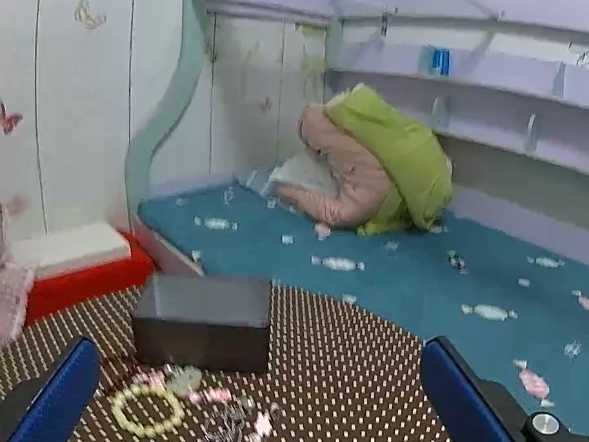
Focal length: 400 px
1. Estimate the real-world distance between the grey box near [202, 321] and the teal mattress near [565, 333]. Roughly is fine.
~104 centimeters
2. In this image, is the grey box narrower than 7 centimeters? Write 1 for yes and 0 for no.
0
